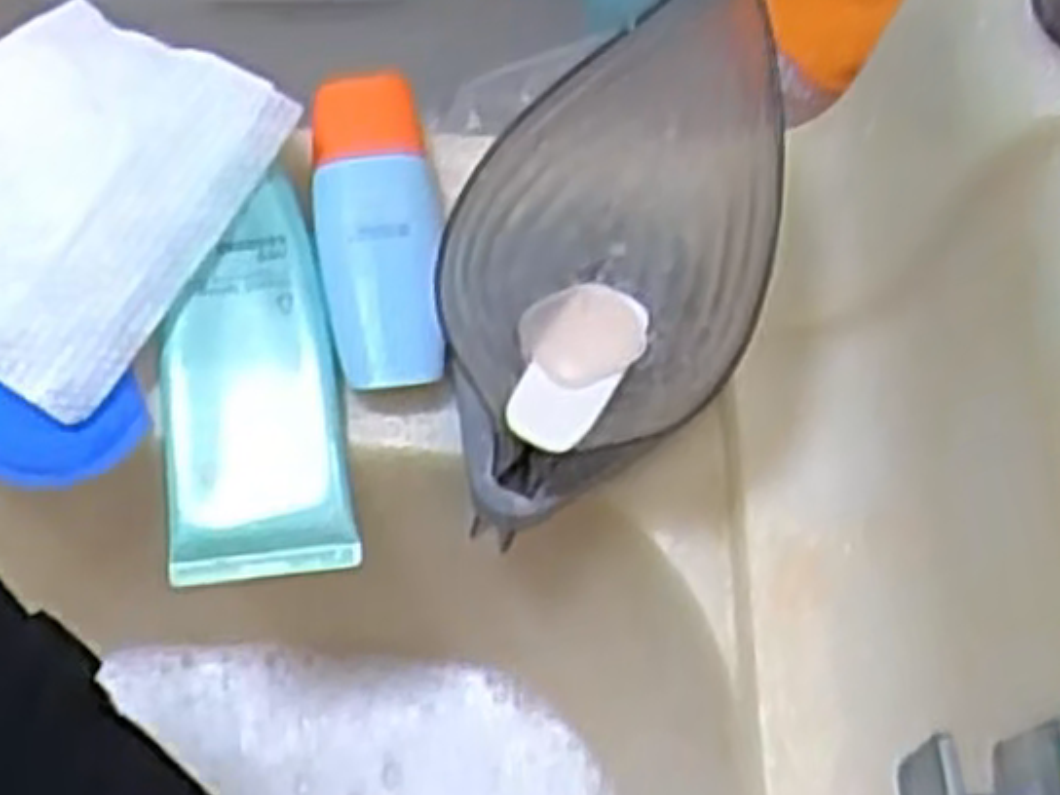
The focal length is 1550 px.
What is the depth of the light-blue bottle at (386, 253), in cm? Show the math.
Edges: (364, 73), (394, 393)
True size: about 10.8 cm
Size in the image = sqrt((394 - 364)^2 + (393 - 73)^2) = 321 px
Depth = focal length * true size / size in the image = 1550 * 10.8 / 321 = 52.1 cm
